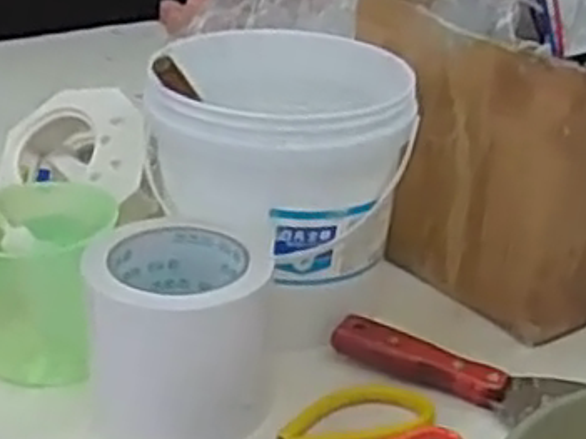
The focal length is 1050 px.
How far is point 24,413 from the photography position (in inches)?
24.84

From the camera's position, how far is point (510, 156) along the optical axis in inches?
27.18

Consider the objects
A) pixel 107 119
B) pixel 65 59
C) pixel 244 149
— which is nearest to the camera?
pixel 244 149

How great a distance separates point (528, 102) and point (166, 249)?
0.245m

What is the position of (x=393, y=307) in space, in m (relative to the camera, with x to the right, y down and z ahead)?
(0.072, 0.063, 0.746)

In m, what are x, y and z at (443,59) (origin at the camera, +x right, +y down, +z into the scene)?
(0.103, -0.109, 0.717)

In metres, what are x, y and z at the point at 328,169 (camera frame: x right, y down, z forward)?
(0.022, -0.031, 0.650)

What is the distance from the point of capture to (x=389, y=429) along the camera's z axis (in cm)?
62.3

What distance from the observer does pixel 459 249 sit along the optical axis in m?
0.755

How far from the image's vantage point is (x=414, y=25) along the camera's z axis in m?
0.729

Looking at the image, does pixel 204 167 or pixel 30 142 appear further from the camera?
pixel 30 142

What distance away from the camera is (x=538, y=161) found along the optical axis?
2.204 ft

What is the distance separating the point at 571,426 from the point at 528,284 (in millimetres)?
181

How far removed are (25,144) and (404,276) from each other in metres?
0.300

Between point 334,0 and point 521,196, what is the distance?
8.85 inches

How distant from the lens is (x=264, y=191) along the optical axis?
648mm

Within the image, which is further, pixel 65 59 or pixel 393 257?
pixel 65 59

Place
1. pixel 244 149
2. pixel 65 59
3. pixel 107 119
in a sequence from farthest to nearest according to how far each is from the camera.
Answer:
pixel 65 59
pixel 107 119
pixel 244 149

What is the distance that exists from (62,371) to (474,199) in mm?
301

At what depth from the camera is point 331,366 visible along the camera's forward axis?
69.3 cm

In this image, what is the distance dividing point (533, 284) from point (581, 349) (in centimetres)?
6.3

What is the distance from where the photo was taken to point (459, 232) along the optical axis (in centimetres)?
75.0
